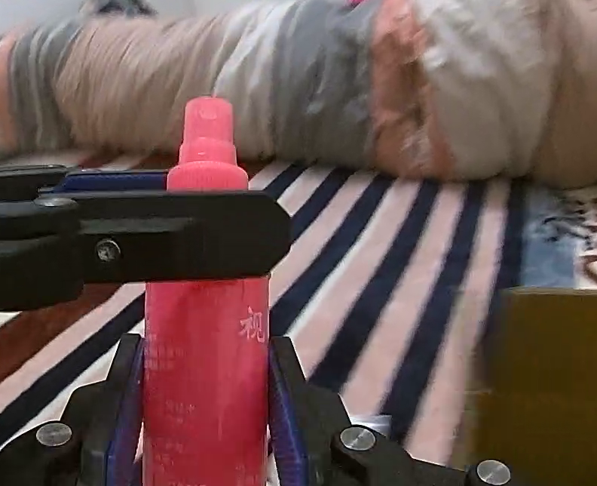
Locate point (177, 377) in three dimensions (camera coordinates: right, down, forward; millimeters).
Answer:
(-26, 30, 98)

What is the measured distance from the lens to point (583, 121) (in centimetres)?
50.6

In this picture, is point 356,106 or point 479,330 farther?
point 356,106

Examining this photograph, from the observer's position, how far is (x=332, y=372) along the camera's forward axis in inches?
15.00

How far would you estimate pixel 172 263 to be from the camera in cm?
8.8

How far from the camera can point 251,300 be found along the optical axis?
0.345 ft

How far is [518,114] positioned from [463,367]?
33.2 centimetres

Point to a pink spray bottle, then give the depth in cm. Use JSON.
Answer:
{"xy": [205, 396], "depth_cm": 9.8}

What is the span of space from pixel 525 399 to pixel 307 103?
20.10 inches

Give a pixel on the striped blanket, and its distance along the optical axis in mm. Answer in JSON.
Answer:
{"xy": [411, 260], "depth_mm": 511}

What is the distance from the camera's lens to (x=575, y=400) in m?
0.214

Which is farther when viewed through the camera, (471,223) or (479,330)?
(471,223)

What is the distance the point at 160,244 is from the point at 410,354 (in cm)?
34.7

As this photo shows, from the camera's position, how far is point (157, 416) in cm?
9.8

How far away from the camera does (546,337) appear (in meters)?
0.203

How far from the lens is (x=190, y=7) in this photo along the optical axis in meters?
3.233

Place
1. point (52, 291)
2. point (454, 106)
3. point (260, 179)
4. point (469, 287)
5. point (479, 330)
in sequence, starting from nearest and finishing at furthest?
point (52, 291) < point (479, 330) < point (469, 287) < point (454, 106) < point (260, 179)

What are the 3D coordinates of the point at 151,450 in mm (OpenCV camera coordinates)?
(-33, 49, 98)

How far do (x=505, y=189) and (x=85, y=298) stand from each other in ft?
1.900
